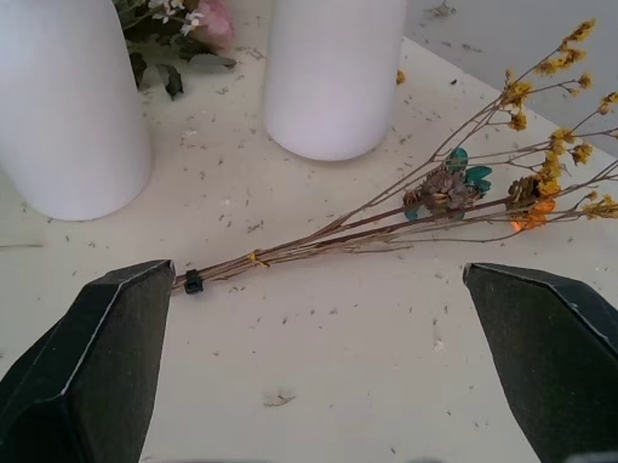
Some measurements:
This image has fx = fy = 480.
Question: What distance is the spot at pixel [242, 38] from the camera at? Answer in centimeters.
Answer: 37 cm

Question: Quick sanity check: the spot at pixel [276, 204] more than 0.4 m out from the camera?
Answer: Nope

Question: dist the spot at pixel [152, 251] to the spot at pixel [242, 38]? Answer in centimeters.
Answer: 20 cm

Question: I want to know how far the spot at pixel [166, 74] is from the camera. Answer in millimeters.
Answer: 327 mm

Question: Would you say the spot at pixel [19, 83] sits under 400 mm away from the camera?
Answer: Yep

